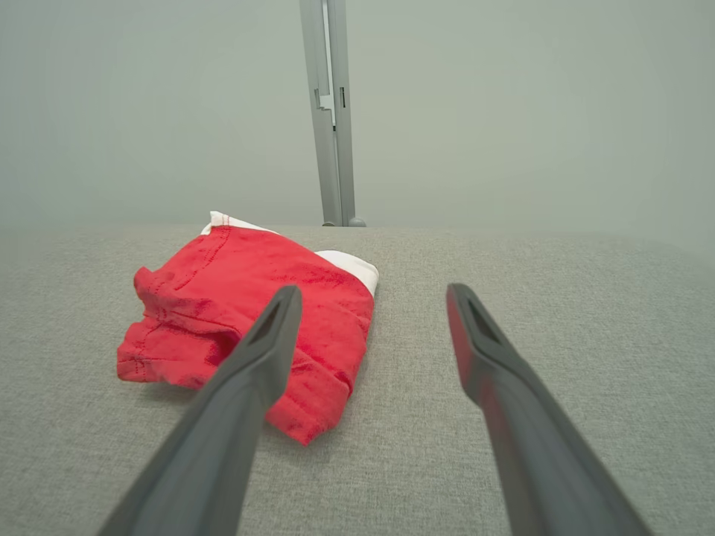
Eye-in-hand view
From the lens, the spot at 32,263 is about 415 mm away.
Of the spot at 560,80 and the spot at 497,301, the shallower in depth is the spot at 497,301.
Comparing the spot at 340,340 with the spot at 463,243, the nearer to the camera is the spot at 340,340.
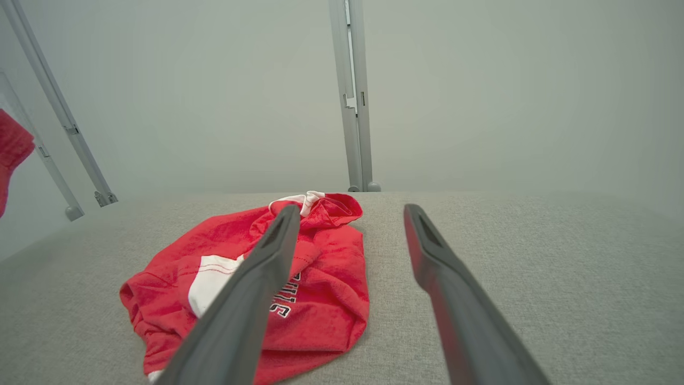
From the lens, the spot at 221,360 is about 55 mm away.
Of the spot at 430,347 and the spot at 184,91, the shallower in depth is the spot at 430,347.
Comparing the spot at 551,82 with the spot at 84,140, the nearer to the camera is the spot at 551,82.
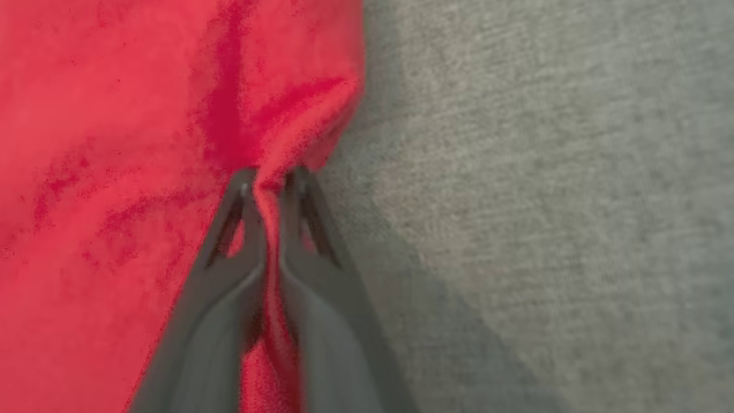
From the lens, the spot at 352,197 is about 114 mm away.
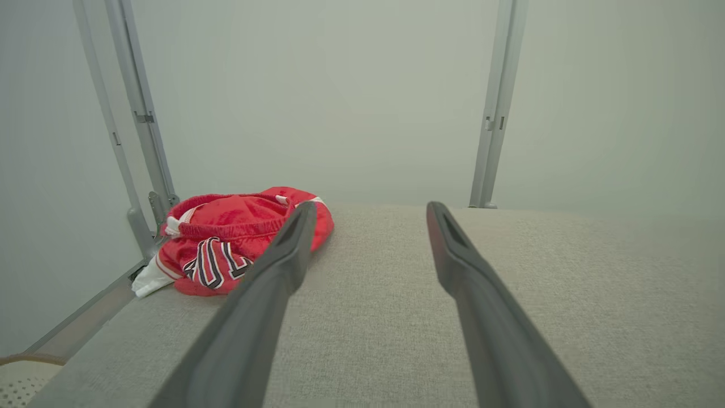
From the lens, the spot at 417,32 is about 686 mm away.
